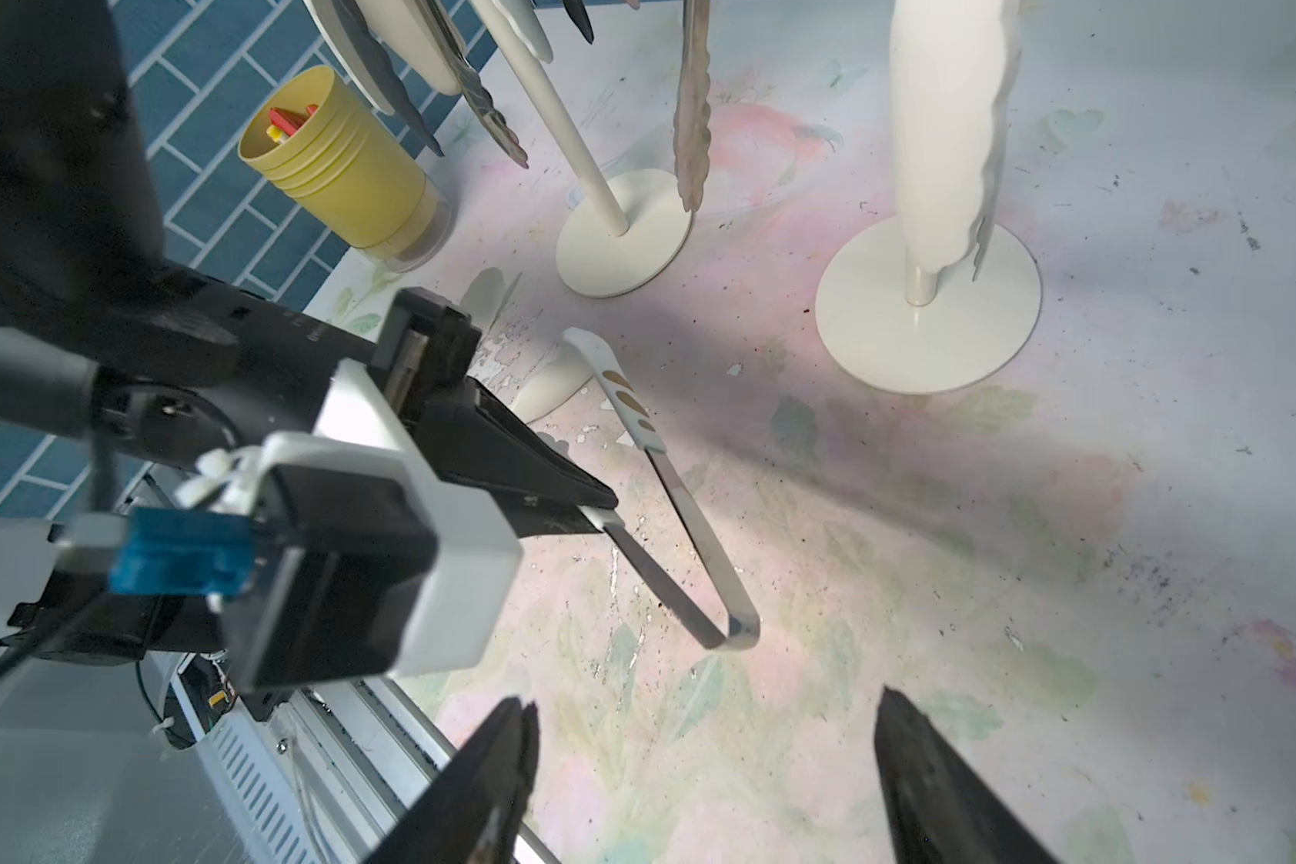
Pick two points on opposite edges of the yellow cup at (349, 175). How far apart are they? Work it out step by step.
Real size ≈ 10.7 cm
Opposite edges: (312, 214), (390, 135)
Size in the image = √((390 − 312)² + (214 − 135)²) = 111 px
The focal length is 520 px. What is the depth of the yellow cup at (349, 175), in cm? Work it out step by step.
Distance = focal length × real size / size in the image = 520 × 10.7 / 111 = 50.1 cm
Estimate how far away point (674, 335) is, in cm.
42.5
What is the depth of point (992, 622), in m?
0.275
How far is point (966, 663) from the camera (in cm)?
27.2
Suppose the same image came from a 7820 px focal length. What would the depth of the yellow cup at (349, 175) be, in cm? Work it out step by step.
Distance = focal length × real size / size in the image = 7820 × 10.7 / 111 = 753.8 cm
